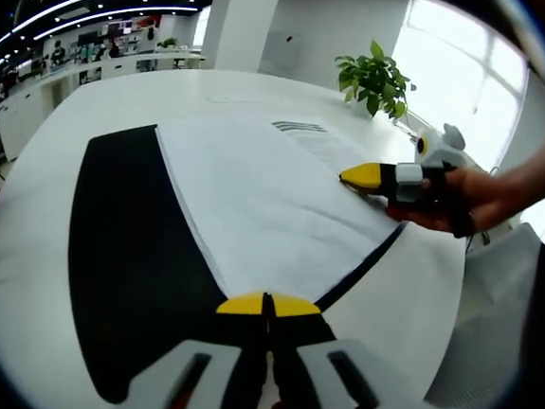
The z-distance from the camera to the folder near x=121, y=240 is 11.9 centimeters.
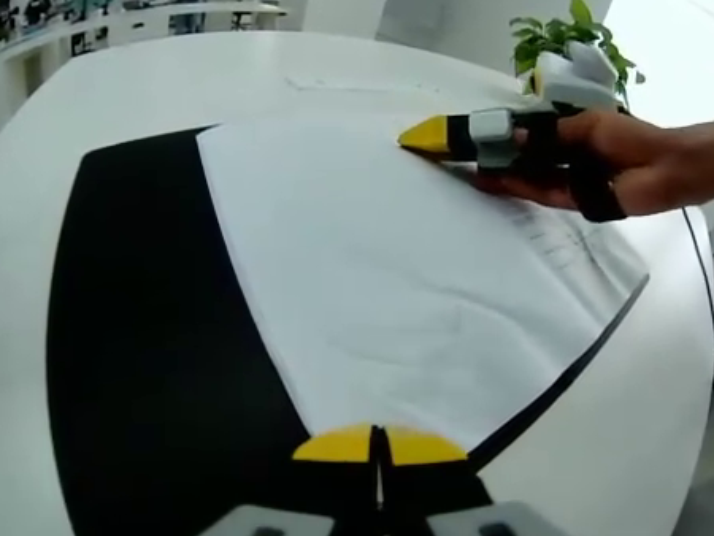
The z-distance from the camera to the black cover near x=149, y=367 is 11.8 centimeters.
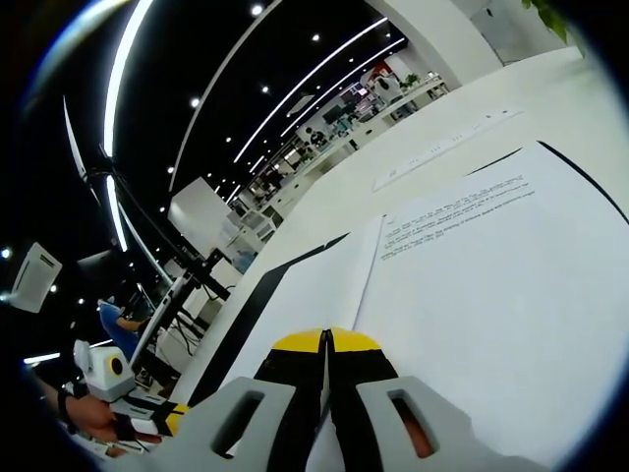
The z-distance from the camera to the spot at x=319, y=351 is 8.1 centimeters.
